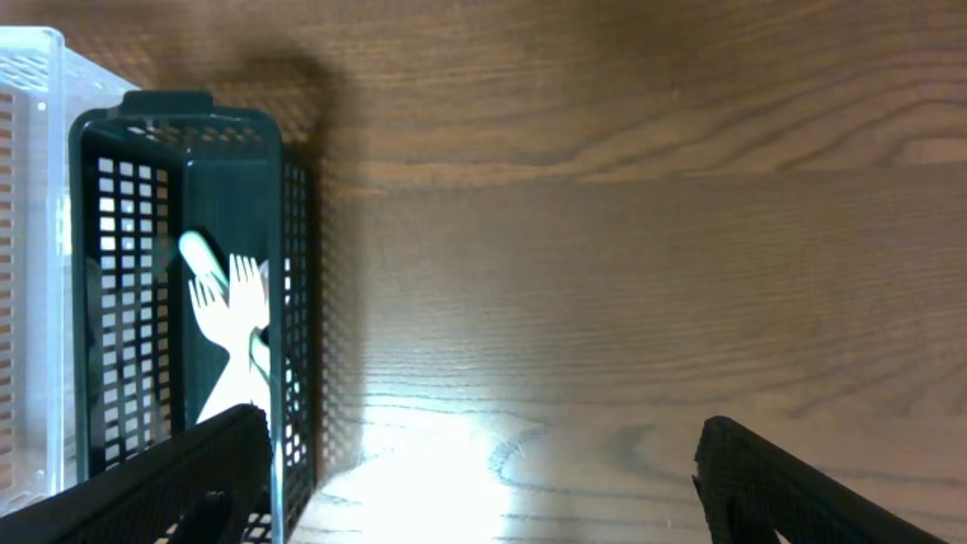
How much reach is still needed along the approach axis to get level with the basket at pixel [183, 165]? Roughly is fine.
29 cm
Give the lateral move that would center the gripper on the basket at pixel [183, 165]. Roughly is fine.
left: 22 cm
